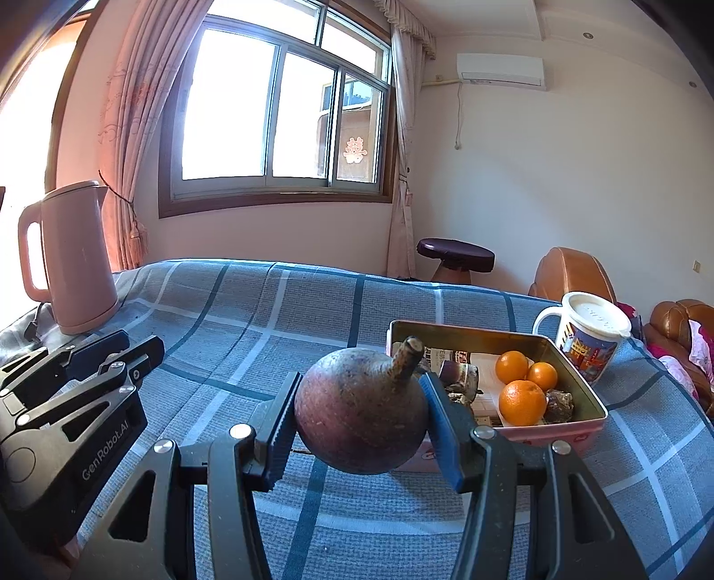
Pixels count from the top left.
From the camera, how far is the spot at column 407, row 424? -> 8.3 centimeters
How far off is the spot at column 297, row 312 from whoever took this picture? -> 34.6 centimeters
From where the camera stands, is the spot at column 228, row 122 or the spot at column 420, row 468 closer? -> the spot at column 420, row 468
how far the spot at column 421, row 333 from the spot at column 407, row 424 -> 21.8 centimeters
